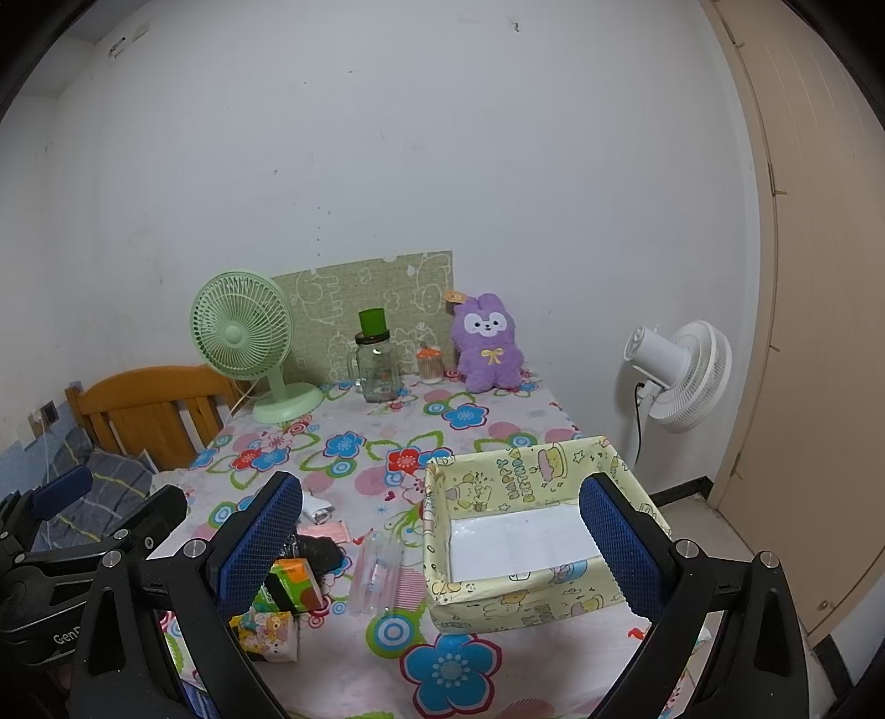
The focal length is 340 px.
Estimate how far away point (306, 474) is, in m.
0.488
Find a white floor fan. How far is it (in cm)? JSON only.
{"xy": [686, 368], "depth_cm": 64.8}
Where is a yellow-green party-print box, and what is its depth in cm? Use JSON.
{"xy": [520, 478], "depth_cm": 34.6}
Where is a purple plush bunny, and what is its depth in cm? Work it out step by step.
Pixel: (484, 328)
Opposite edges: (457, 349), (514, 338)
Size in the image = √((514 − 457)² + (349 − 338)²) = 58 px
Physical size ≈ 12.2 cm
Distance from the camera = focal length × physical size / size in the image = 340 × 12.2 / 58 = 71.5 cm
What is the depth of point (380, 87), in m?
0.560
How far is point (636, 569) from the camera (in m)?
0.067
